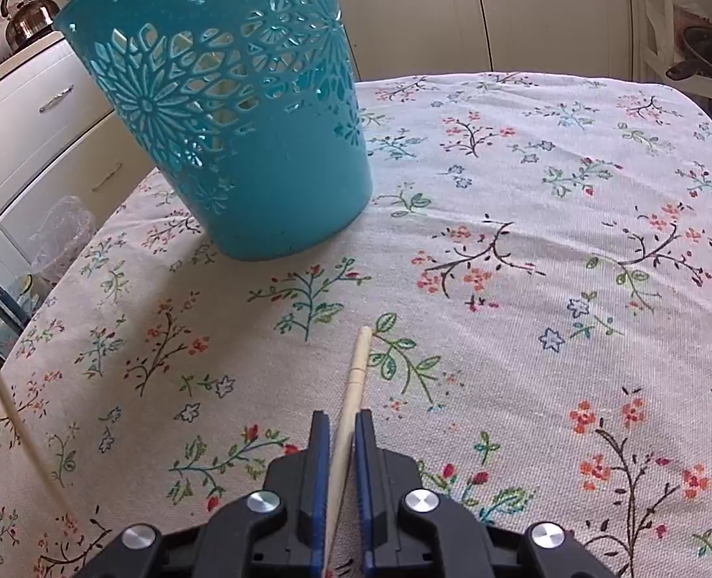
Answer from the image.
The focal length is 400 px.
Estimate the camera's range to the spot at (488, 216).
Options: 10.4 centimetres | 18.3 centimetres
18.3 centimetres
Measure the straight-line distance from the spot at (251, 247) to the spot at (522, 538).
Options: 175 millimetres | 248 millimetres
175 millimetres
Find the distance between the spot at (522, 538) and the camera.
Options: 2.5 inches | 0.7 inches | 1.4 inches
2.5 inches
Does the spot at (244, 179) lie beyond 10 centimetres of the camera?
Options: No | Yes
Yes
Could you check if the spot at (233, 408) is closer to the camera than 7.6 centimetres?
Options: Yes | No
No
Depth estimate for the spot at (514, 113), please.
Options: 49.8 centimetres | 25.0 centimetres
25.0 centimetres
